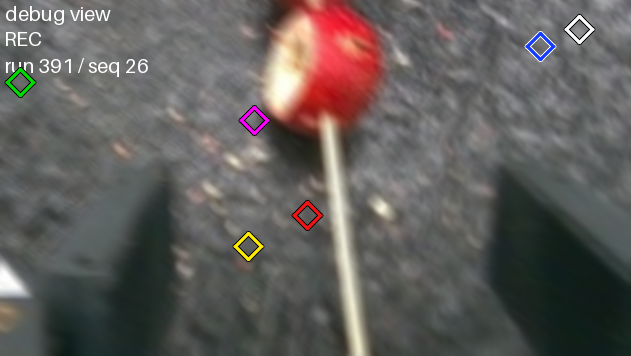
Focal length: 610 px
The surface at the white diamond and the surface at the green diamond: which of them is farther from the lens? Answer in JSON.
{"estimate": "surface at the white diamond"}
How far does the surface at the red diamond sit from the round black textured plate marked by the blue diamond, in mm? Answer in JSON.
{"estimate_mm": 86}
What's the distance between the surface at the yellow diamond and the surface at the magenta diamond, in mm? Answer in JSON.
{"estimate_mm": 36}
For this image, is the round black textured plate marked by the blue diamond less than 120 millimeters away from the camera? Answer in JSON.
{"estimate": false}
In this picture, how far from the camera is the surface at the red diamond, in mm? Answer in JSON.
{"estimate_mm": 150}
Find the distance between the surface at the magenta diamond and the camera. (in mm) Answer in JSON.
{"estimate_mm": 160}
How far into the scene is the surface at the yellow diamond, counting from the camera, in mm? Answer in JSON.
{"estimate_mm": 143}
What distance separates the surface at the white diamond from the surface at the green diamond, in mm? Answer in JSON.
{"estimate_mm": 155}
